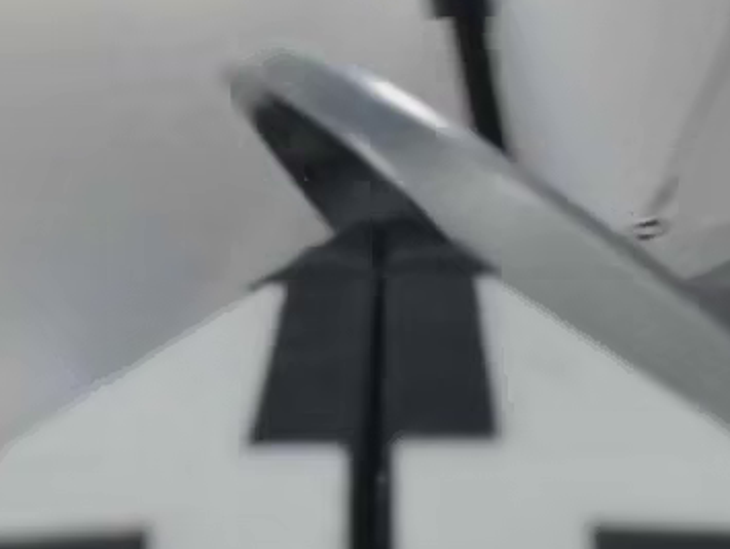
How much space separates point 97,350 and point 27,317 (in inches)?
2.30

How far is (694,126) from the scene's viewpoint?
1.959 feet

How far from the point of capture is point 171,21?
0.879 m

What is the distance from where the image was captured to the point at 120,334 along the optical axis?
3.148 feet

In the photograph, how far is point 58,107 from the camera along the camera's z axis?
91.1 centimetres

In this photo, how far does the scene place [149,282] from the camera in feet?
3.083

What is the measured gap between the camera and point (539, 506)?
0.069 meters

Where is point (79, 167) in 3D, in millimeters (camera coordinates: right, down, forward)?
(-201, -75, 923)

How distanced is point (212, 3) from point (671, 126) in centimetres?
37.1

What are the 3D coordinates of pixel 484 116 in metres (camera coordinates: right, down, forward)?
(0.071, -0.094, 0.781)

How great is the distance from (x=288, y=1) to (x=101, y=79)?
0.144 meters

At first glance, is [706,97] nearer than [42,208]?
Yes

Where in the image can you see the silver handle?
(595, 290)

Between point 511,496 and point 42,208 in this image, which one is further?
point 42,208

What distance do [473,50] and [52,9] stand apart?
307 millimetres

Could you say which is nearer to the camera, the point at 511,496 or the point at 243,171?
the point at 511,496

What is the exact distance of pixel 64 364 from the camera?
0.980 meters

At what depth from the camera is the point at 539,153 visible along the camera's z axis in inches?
29.95
